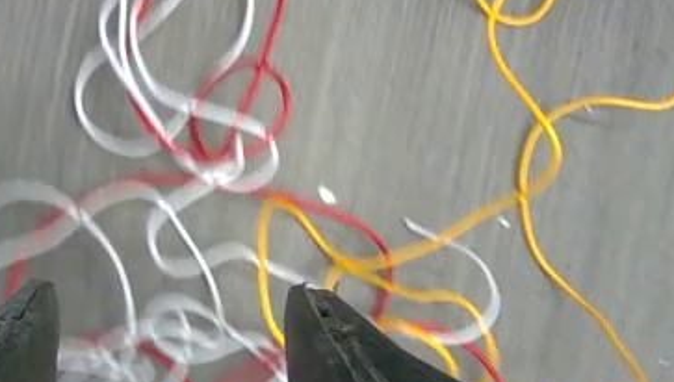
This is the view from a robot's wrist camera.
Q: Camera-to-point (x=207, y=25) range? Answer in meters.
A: The camera sees point (x=207, y=25) at a depth of 0.251 metres.
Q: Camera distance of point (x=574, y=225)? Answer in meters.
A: The estimated depth of point (x=574, y=225) from the camera is 0.291 metres.
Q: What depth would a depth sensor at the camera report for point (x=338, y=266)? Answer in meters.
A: Along the camera's viewing axis, point (x=338, y=266) is 0.265 metres out.
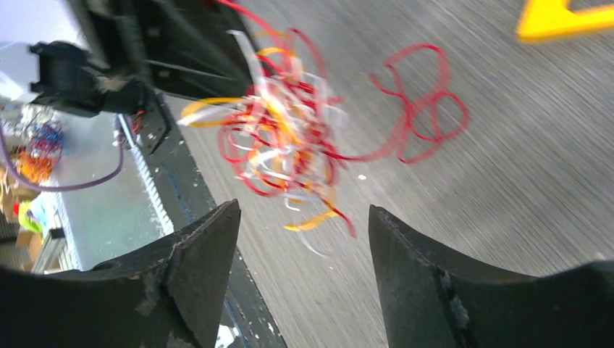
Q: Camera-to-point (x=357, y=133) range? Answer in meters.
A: The camera sees point (x=357, y=133) at a depth of 0.296 metres.
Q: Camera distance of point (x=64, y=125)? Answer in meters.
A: The estimated depth of point (x=64, y=125) from the camera is 0.736 metres.
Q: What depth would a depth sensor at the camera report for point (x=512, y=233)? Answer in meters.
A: Along the camera's viewing axis, point (x=512, y=233) is 0.225 metres out.
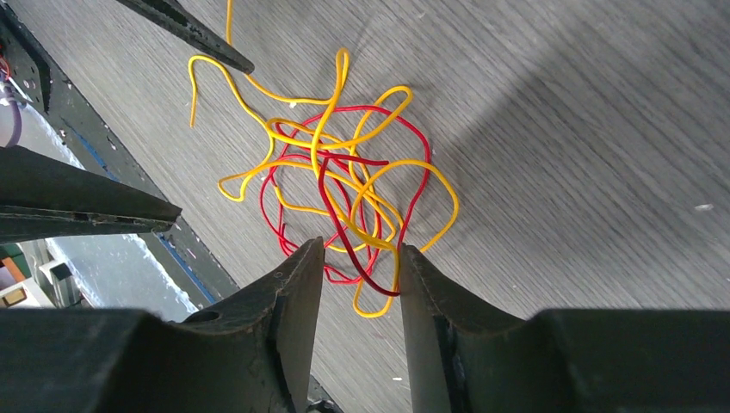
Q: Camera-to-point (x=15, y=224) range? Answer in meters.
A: The camera sees point (x=15, y=224) at a depth of 0.107 metres.
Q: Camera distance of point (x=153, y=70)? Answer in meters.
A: The estimated depth of point (x=153, y=70) from the camera is 0.259 metres.
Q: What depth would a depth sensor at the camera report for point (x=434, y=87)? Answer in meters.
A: Along the camera's viewing axis, point (x=434, y=87) is 0.149 metres out.
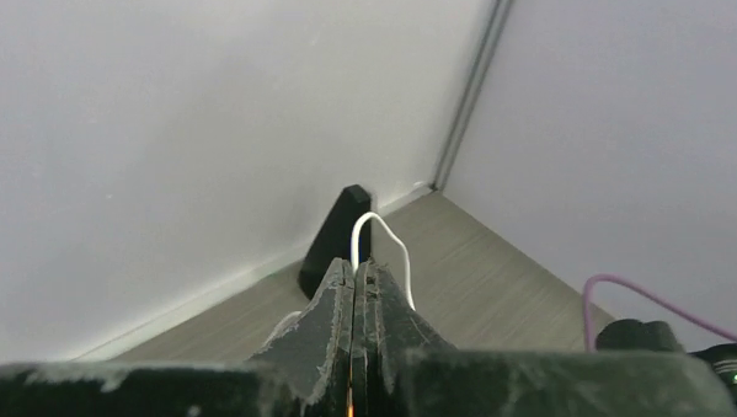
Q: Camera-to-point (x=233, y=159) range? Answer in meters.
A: The camera sees point (x=233, y=159) at a depth of 0.718 metres.
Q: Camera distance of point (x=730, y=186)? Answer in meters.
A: The estimated depth of point (x=730, y=186) from the camera is 0.812 metres.
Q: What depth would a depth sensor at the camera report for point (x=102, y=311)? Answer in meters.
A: Along the camera's viewing axis, point (x=102, y=311) is 0.700 metres out.
